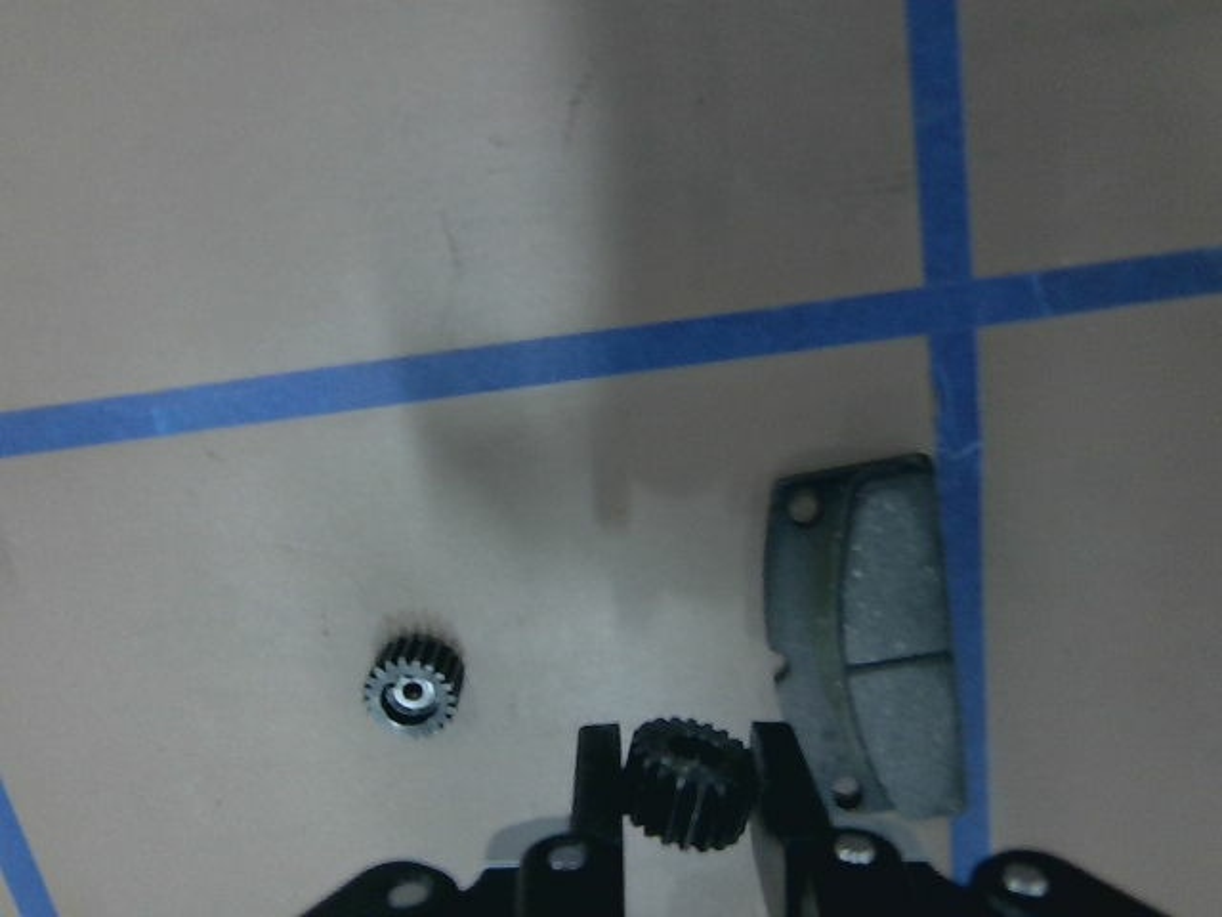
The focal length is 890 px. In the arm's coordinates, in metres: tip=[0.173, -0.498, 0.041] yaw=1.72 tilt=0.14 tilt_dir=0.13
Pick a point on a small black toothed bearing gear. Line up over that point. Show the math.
Small black toothed bearing gear: pixel (690, 774)
Going straight down, the gripper lands at: (684, 779)
Error right in the picture ~ 0.000 m
Error up in the picture ~ 0.014 m
Picture right, in the arm's axes = (cos(yaw), sin(yaw)) = (cos(1.72), sin(1.72)) = (-0.149, 0.989)
Picture up, in the arm's axes = (-sin(yaw), cos(yaw)) = (-0.989, -0.149)
Move = error right * picture right + error up * picture up = 0.000 * (-0.149, 0.989) + 0.014 * (-0.989, -0.149) = (-0.014, -0.002) m
Target = tip + move = (0.173, -0.498) + (-0.014, -0.002) = (0.159, -0.500) m
Length of the move = sqrt((-0.014)**2 + (-0.002)**2) = 0.014 m
Already lined up (within 0.02 m)? 0.014 < 0.02, so yes
